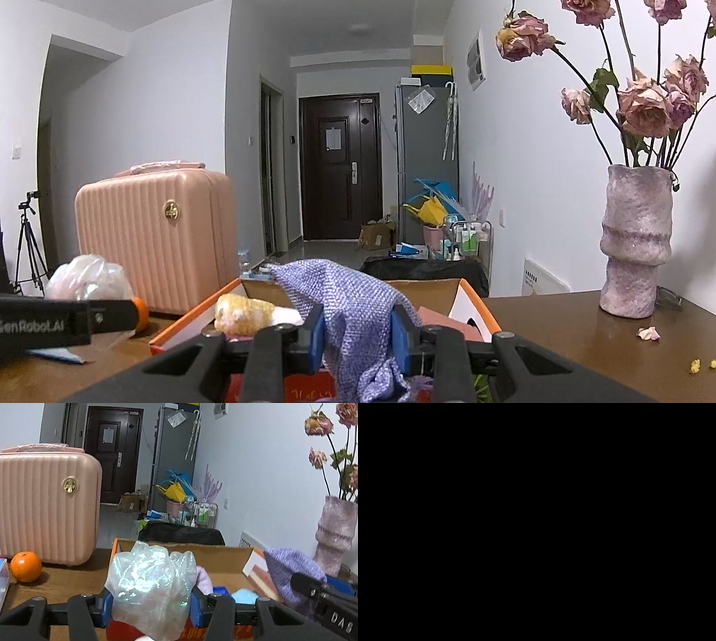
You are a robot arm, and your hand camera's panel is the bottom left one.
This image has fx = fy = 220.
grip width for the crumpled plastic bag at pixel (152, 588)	48 mm.
